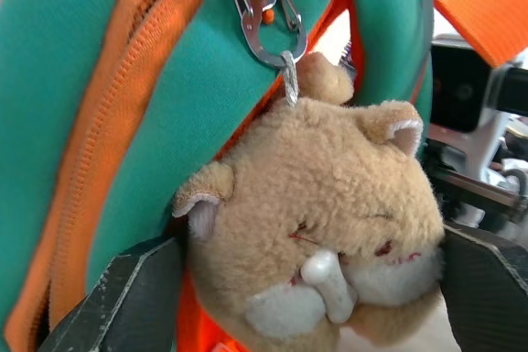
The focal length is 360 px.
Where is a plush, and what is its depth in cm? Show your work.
Location: (325, 229)
Opposite edges: (229, 334), (422, 123)
Size in pixels = √((422 − 229)² + (334 − 123)²) = 286 px
Physical size ≈ 7.5 cm
Depth = focal length × physical size / size in pixels = 360 × 7.5 / 286 = 9.4 cm
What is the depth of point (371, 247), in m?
0.09
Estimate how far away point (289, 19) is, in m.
0.08
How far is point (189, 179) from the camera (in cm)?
8.5
